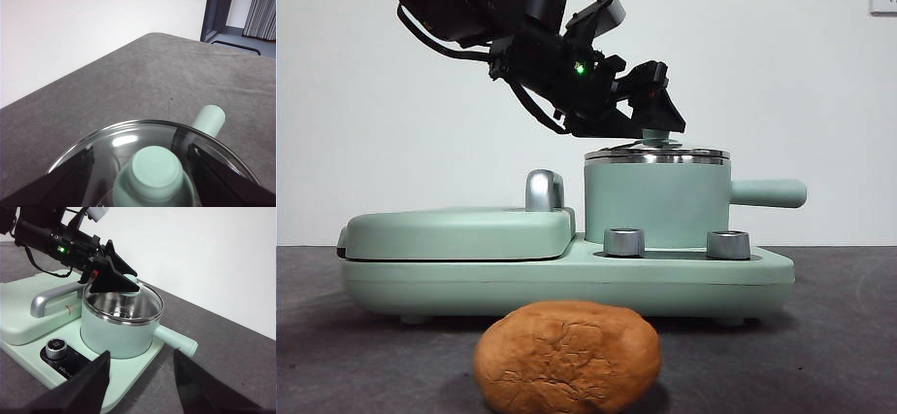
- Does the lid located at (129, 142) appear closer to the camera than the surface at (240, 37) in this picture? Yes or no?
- yes
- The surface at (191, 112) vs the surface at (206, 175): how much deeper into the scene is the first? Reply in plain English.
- Depth difference is 12.8 inches.
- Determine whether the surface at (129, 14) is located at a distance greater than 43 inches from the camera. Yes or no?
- no
